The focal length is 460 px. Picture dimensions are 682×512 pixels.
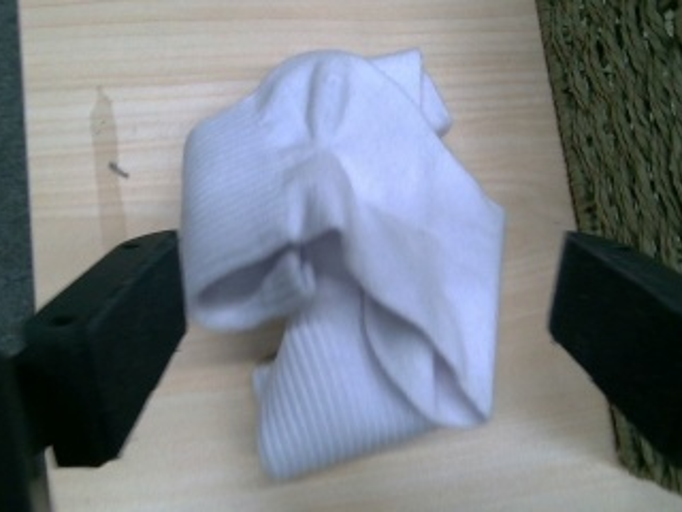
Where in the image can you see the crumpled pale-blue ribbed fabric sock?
(344,265)

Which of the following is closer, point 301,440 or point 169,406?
point 301,440

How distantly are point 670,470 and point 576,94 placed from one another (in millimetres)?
155

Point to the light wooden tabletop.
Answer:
(77, 129)

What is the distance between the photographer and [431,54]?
0.214m

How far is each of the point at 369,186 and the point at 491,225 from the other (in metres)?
0.053

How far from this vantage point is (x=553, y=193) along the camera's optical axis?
212 mm

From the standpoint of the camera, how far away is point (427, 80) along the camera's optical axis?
188 millimetres

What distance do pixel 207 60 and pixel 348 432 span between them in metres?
0.163

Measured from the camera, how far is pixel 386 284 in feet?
0.475

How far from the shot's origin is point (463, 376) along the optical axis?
0.154 m

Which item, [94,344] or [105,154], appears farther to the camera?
[105,154]

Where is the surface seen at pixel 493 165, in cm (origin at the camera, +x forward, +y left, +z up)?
(21.0, -6.9, 4.1)

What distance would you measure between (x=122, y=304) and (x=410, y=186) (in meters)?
0.113

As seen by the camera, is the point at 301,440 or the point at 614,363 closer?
the point at 614,363

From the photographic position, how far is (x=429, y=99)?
0.612ft

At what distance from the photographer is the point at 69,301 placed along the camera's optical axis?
0.071 metres

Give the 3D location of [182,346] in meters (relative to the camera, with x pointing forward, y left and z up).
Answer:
(0.185, 0.064, -0.036)

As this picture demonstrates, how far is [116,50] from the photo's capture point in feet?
0.646
